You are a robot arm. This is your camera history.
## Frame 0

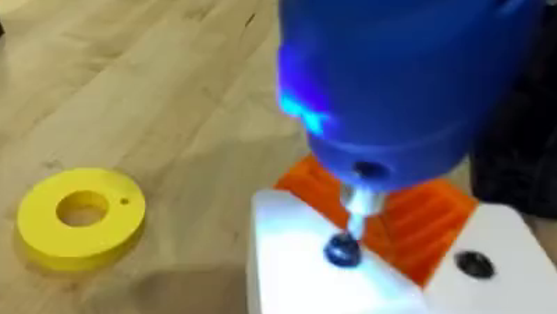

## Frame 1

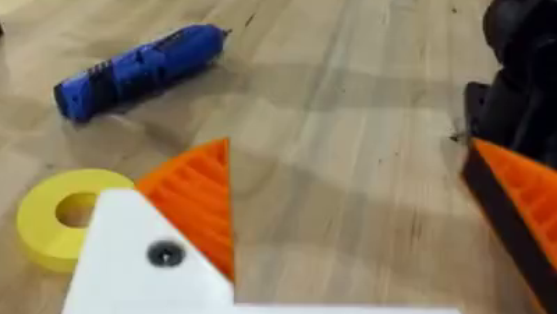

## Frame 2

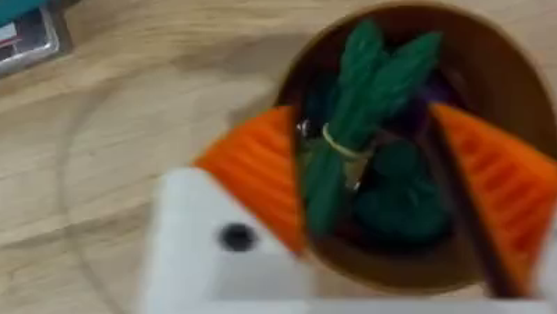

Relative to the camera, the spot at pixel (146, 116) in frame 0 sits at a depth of 0.48 meters.
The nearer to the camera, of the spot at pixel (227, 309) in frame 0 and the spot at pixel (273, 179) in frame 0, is the spot at pixel (227, 309) in frame 0.
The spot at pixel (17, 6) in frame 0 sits 0.63 meters from the camera.
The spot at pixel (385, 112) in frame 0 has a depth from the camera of 0.11 meters.
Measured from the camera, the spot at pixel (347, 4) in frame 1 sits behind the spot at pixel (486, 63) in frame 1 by 0.10 meters.
